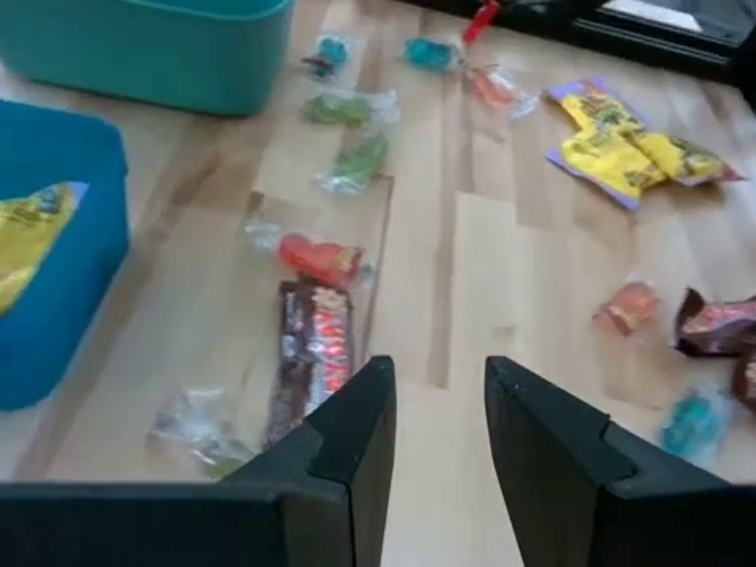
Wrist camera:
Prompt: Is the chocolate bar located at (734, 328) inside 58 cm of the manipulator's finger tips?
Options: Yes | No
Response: Yes

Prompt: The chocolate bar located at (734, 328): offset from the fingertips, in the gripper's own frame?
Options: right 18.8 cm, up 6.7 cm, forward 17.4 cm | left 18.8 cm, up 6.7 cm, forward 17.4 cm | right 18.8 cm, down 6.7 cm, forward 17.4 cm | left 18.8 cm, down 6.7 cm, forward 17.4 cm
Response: right 18.8 cm, down 6.7 cm, forward 17.4 cm

